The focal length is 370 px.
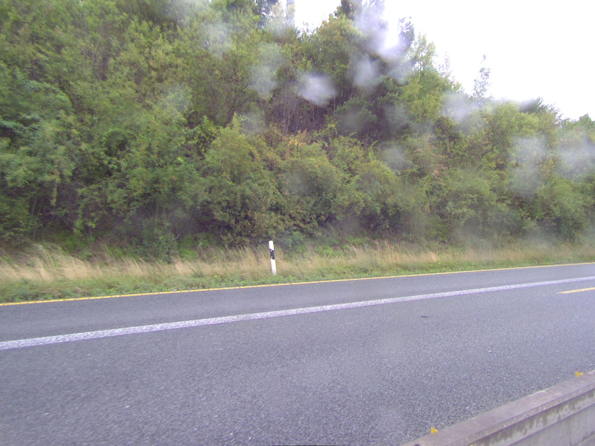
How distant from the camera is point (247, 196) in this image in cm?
1306

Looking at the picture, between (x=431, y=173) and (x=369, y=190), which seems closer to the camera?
(x=369, y=190)

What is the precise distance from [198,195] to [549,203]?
2198cm

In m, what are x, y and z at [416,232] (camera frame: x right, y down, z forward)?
(5.67, 0.45, 17.27)

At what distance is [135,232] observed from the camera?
1168cm

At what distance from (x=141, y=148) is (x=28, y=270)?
12.8ft

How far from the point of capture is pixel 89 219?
424 inches

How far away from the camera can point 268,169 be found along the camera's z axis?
14318mm

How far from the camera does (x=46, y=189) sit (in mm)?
10161

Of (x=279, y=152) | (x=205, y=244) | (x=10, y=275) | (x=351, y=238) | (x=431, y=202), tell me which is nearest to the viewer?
(x=10, y=275)

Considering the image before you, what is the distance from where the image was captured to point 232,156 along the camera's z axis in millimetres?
12288

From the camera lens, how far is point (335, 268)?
35.9ft

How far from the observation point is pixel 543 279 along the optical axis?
1019 centimetres

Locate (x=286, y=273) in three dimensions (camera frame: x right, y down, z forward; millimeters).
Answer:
(-299, 1326, 9938)

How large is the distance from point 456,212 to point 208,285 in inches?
619

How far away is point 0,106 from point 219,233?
6.90 m

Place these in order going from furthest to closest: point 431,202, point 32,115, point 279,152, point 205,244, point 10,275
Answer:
point 431,202
point 279,152
point 205,244
point 32,115
point 10,275

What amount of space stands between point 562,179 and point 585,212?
2805 millimetres

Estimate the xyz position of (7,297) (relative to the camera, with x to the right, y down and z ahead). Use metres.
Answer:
(-5.39, 1.34, 6.98)

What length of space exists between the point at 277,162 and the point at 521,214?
1573cm

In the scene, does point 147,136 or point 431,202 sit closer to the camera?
point 147,136

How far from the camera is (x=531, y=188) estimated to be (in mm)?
21426

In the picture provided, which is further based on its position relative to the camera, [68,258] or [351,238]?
[351,238]
